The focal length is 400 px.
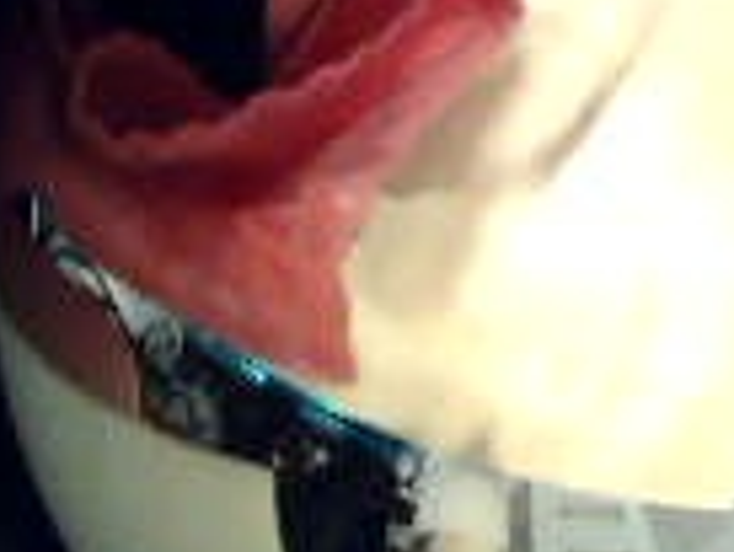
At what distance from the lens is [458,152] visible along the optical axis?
291 millimetres

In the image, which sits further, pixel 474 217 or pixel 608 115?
pixel 474 217

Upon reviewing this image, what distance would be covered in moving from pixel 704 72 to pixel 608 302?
203 millimetres

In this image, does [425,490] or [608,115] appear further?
[425,490]

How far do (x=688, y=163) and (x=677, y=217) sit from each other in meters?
0.045

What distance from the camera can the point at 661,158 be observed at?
8.94 inches

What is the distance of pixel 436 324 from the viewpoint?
36.2 cm

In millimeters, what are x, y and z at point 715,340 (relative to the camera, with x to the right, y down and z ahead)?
(283, 75, 271)

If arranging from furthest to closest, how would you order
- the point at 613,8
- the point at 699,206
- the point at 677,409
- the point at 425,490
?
the point at 425,490
the point at 677,409
the point at 699,206
the point at 613,8

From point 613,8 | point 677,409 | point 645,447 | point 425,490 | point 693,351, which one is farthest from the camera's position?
point 425,490

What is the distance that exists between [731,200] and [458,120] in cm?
22.0

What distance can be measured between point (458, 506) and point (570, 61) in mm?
405

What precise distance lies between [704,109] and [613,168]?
83mm

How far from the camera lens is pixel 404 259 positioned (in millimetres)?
346

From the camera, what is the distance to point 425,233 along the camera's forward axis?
12.93 inches

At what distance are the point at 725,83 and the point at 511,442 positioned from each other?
0.388m

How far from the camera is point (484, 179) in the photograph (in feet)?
0.954

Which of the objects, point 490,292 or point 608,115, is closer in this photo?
point 608,115

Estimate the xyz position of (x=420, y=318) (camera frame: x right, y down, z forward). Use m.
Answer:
(0.043, 0.035, 0.365)

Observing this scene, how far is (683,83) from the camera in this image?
19.8cm

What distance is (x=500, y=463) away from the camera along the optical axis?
420mm

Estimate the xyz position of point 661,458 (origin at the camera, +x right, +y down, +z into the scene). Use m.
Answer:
(0.272, 0.217, 0.356)

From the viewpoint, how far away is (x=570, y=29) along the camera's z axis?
0.728ft
